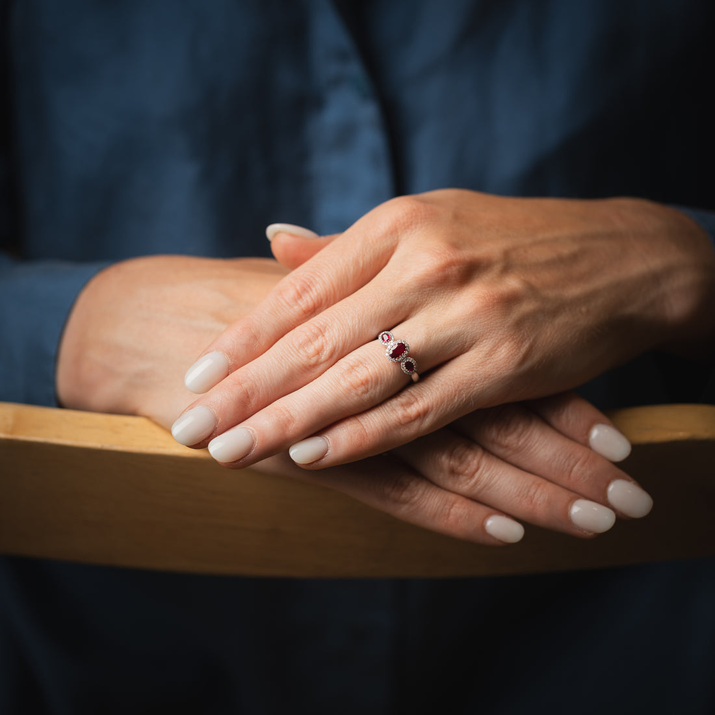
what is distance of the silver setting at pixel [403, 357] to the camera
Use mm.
229 mm.
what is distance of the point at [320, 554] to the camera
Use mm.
232 mm.
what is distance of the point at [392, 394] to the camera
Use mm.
232 mm.
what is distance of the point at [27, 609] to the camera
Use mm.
337 mm.
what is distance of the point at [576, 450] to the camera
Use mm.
245 mm.
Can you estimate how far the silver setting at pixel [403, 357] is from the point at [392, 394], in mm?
12 mm.
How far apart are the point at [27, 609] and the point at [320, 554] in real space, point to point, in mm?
177 mm.
